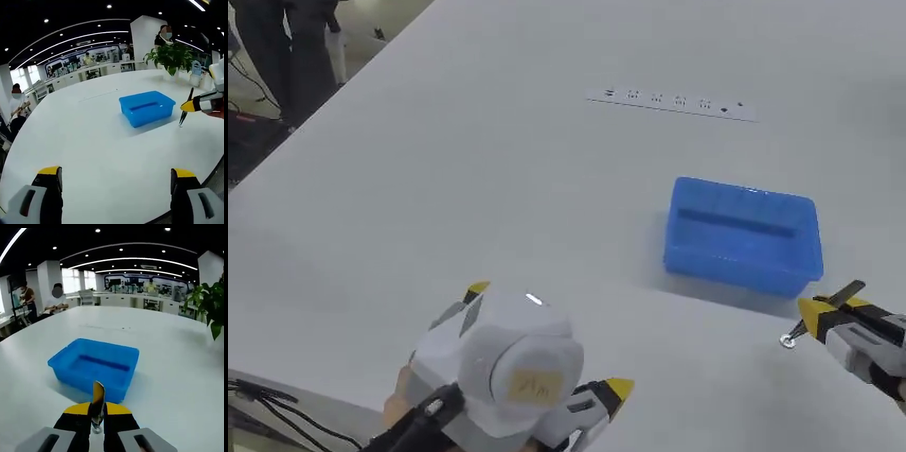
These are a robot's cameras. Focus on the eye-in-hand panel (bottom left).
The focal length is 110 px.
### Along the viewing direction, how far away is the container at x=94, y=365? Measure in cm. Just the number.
27

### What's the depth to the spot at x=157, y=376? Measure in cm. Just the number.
24

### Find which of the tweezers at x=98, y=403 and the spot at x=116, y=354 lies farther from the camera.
spot at x=116, y=354

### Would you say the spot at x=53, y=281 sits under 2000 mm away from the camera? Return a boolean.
false

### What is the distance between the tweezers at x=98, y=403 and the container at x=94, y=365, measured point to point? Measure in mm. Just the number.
189

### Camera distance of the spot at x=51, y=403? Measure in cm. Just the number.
16

